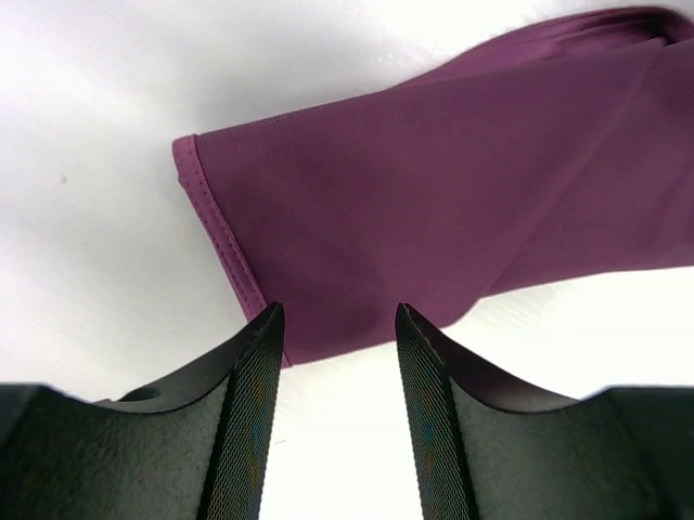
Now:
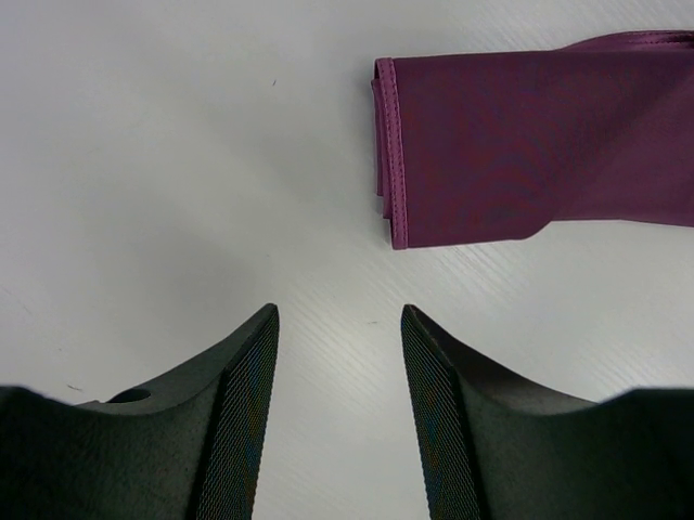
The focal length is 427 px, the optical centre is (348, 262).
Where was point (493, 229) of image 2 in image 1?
hidden
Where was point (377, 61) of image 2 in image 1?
[175, 143]
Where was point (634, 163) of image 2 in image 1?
[574, 213]
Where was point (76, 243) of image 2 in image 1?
out of view
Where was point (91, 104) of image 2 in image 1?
out of view
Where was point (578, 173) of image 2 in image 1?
[499, 243]
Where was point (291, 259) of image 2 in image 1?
hidden
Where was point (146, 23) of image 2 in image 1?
out of view
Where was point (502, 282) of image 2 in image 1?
hidden
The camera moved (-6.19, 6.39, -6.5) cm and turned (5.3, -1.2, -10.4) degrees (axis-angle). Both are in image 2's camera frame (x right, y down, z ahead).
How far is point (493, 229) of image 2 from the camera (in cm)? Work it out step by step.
Match in image 1: hidden, so can't triangulate
Depth by eye ≈ 23.3 cm
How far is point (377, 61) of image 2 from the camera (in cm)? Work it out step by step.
Match in image 1: (175, 143)
Lens distortion: small
With the camera's turn undone = (175, 143) rotated by (-5.3, 1.2, 10.4) degrees = (209, 158)
Disparity in x = 209 − 377 = -168 px
Pixels from centre = 209 − 348 = -139 px
Depth = (focal length × move right − pixels from centre × move ahead) ÷ disparity = (427 × (-6.19) − (-139) × (-6.5)) ÷ (-168) = (-2643.13 − 903.5) ÷ (-168) = -3546.63 ÷ (-168) = 21.1 cm
